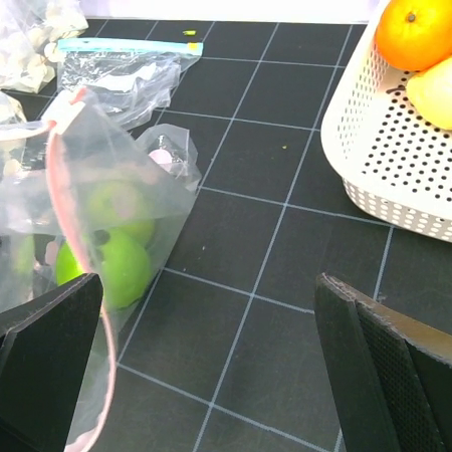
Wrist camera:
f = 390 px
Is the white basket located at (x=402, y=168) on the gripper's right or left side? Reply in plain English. I'm going with right.
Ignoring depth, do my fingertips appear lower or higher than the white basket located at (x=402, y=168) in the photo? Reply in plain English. In the photo, the fingertips appear lower than the white basket located at (x=402, y=168).
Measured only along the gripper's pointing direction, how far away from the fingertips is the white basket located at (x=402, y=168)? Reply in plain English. Roughly 24.0 centimetres.
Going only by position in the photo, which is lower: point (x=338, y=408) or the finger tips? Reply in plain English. In the photo, point (x=338, y=408) appears lower than the finger tips.
